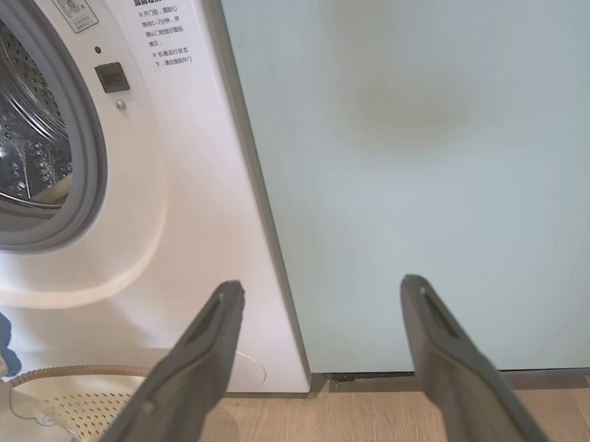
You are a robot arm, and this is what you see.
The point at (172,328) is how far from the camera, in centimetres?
Approx. 50.0 cm.
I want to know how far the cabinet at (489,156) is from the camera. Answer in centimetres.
Approx. 31.0 cm.
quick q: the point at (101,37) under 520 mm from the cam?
Yes.
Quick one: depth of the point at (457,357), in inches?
Approx. 2.8 in.
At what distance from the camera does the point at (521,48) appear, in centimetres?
Approx. 26.2 cm.
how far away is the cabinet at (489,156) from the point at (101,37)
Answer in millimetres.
Approx. 327 mm.
